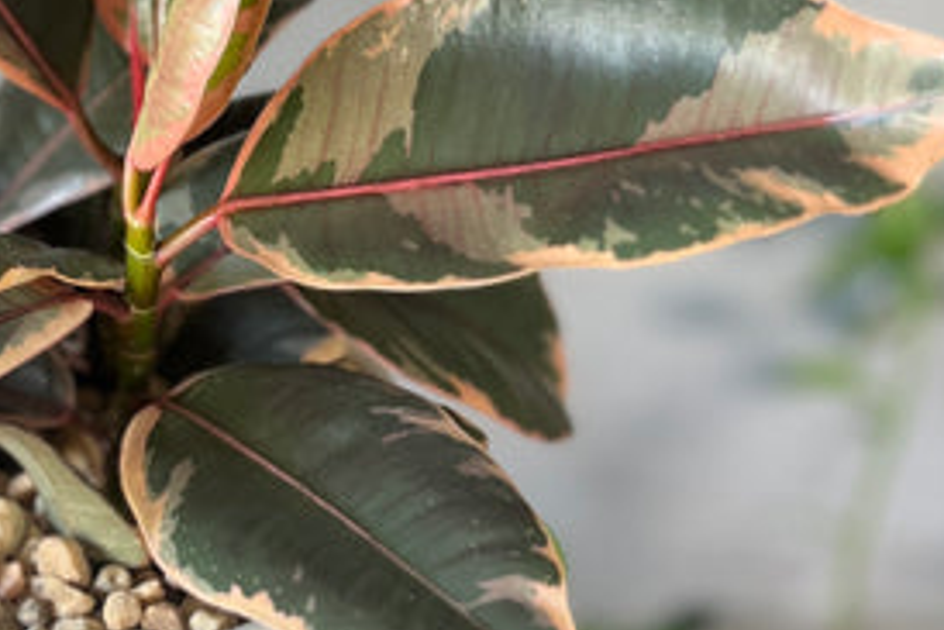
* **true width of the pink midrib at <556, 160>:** 0.3 centimeters
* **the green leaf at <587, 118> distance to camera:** 64.3 centimeters
